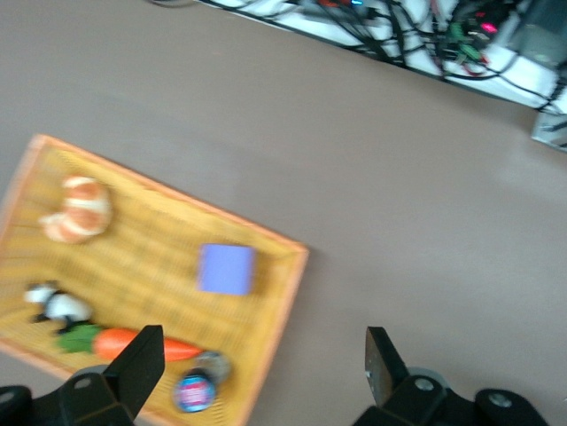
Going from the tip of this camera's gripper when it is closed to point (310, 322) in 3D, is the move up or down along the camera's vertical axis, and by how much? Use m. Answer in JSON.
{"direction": "down", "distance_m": 0.091}

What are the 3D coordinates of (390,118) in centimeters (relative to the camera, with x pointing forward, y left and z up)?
(50.4, -15.3, 14.5)

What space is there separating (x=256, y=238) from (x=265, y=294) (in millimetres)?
87

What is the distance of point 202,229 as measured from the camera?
1.643ft

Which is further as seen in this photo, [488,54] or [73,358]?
[488,54]

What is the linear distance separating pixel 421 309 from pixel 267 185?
28.6 centimetres

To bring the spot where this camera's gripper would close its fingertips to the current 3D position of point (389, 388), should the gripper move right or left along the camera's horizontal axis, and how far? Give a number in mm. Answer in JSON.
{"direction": "right", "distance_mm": 45}

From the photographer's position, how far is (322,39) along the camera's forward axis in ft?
1.683

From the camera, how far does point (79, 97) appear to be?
52.1 centimetres

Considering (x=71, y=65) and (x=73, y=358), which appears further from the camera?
(x=71, y=65)

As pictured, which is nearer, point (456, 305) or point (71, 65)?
point (456, 305)

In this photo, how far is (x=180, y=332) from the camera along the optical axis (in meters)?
0.498

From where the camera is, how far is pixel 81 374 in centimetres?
11.0

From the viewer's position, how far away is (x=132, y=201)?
1.669 feet

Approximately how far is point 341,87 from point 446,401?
0.479m

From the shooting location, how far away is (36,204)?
48.0cm

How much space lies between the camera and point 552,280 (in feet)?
1.603

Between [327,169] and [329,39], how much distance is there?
0.196m

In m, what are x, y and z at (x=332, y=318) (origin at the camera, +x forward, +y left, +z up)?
(0.496, -0.067, -0.146)

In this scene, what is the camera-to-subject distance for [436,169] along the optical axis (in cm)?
49.9

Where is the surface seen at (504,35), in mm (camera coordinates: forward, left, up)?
(492, -315, 261)

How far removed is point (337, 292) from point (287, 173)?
7.39 inches

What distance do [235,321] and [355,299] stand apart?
17.7 cm

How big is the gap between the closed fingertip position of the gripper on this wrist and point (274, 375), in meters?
0.372

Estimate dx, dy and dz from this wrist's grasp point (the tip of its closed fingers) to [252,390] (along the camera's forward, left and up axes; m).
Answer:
(0.265, 0.032, -0.155)
